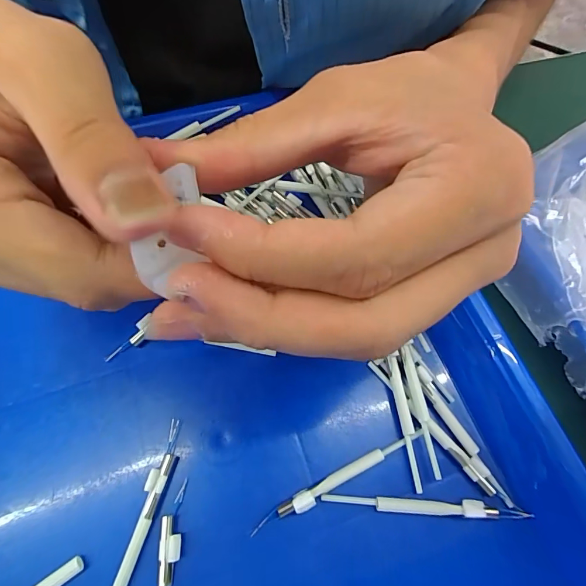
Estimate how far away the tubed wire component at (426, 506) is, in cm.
15.6
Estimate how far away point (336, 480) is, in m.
0.155
